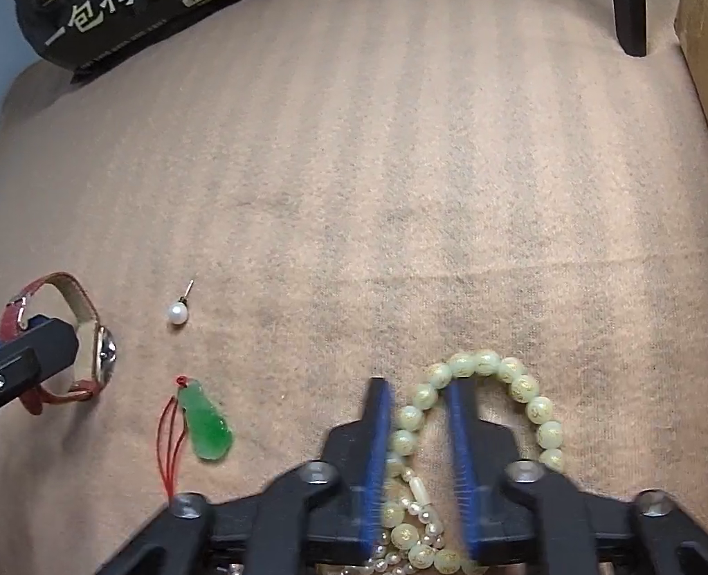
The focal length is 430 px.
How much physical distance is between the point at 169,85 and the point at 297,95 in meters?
0.11

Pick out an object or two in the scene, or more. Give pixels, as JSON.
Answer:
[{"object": "small pearl strand", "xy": [374, 571]}, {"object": "pale green bead bracelet", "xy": [525, 395]}]

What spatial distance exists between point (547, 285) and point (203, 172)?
0.513ft

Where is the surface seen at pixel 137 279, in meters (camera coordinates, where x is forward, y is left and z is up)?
(0.182, 0.102, 0.003)

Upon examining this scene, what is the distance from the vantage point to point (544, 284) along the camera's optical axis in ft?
0.39

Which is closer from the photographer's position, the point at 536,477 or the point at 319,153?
the point at 536,477

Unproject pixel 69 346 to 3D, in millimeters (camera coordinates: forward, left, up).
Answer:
(139, 113, -23)

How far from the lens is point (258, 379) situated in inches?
5.61

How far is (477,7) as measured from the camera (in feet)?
0.56

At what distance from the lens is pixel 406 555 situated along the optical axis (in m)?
0.10

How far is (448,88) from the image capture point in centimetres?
15.6

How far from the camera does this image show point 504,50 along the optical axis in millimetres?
154

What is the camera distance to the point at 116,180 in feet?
0.71

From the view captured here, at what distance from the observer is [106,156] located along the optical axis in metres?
0.23

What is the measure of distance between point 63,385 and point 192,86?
18.2cm

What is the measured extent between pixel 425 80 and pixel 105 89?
27.1 cm

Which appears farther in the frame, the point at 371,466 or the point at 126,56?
the point at 126,56

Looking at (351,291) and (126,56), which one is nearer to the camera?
(351,291)
